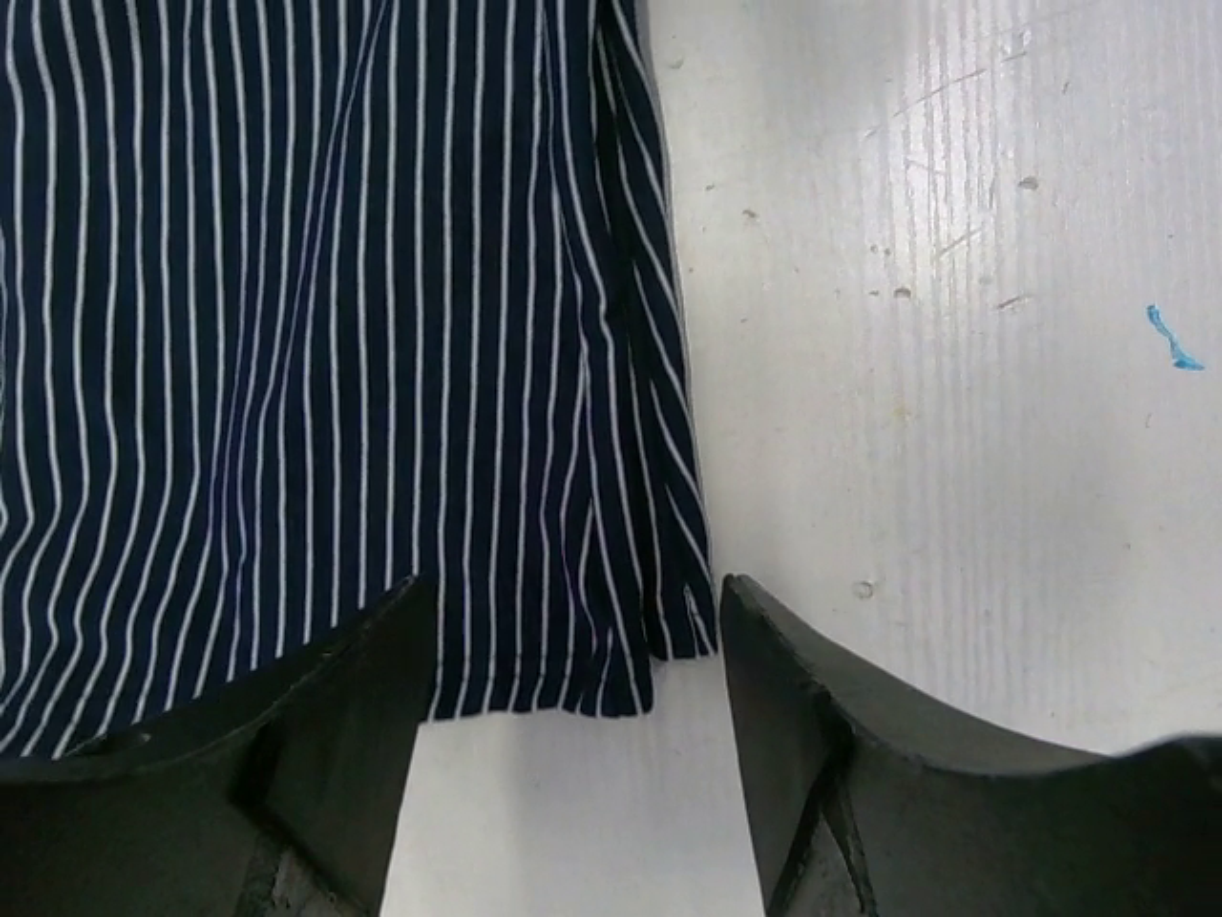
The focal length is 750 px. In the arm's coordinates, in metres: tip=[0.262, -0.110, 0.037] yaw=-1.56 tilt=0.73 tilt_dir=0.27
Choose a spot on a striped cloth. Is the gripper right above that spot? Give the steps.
Striped cloth: at (340, 329)
Spot straight below the gripper: (608, 557)
Error right in the picture ≈ -0.061 m
Error up in the picture ≈ 0.052 m
Picture right, in the arm's axes = (cos(yaw), sin(yaw)) = (cos(-1.56), sin(-1.56)) = (0.011, -1.000)
Picture up, in the arm's axes = (-sin(yaw), cos(yaw)) = (1.000, 0.011)
Move = error right × picture right + error up × picture up = -0.061 × (0.011, -1.000) + 0.052 × (1.000, 0.011) = (0.051, 0.062) m
New position = tip + move = (0.262, -0.110) + (0.051, 0.062) = (0.313, -0.048) m
Length of the move = √(0.051² + 0.062²) = 0.080 m
Lined up (within 0.02 m)? 0.080 ≥ 0.02, so no
